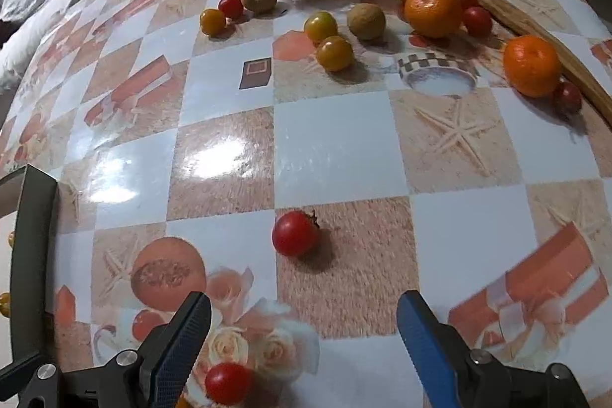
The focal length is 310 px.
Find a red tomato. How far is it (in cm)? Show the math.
Location: (294, 233)
Endpoints: (293, 258), (299, 209)
Span in the image = √((299 − 293)² + (258 − 209)²) = 49 px
Real span ≈ 2.2 cm
Distance from the camera = focal length × real span / span in the image = 310 × 2.2 / 49 = 13.9 cm
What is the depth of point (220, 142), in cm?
17.1
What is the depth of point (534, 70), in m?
0.117
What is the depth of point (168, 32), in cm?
22.0
